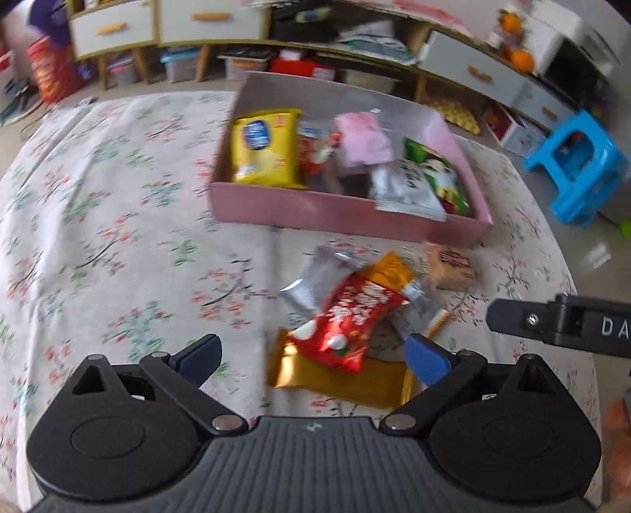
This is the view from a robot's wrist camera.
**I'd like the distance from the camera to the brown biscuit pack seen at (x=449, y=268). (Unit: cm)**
22.8cm

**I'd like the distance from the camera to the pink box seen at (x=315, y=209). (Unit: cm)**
21.8cm

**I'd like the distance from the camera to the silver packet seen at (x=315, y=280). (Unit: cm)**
21.3cm

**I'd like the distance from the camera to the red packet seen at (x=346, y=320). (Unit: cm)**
18.4cm

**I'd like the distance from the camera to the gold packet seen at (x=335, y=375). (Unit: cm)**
17.9cm

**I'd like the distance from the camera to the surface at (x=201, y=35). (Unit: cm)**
70.2cm

